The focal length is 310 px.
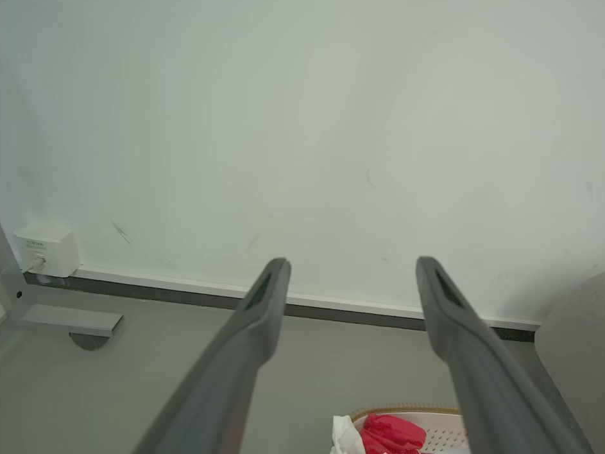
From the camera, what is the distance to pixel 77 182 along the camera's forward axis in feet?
2.123

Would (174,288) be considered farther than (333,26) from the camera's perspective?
Yes

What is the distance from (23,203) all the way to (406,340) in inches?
34.25

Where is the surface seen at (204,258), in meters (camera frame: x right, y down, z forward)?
(-0.209, 0.069, 0.710)

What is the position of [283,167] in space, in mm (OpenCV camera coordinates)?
(-33, -109, 589)

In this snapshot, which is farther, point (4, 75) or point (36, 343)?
point (36, 343)

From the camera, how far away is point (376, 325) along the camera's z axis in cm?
75.8

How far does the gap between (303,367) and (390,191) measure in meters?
0.404

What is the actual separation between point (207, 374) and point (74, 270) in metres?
0.807

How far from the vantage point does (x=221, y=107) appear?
0.550 meters

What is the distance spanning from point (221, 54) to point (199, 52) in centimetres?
3.2

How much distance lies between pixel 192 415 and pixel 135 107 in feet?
2.012

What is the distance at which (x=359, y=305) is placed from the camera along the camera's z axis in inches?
28.53

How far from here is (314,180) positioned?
59.5cm

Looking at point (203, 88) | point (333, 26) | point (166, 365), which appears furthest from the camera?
point (166, 365)

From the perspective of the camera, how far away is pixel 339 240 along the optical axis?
65.5 cm

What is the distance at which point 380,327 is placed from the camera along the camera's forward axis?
75.6 centimetres

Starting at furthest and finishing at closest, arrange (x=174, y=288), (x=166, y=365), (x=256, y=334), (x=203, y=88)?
(x=174, y=288) > (x=166, y=365) > (x=203, y=88) > (x=256, y=334)

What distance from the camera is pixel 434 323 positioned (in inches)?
3.19

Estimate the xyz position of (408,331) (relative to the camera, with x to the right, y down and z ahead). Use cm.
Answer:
(26.6, 26.4, 75.1)

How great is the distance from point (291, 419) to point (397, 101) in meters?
0.585

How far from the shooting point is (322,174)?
0.587 m

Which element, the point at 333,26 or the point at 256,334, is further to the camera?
the point at 333,26
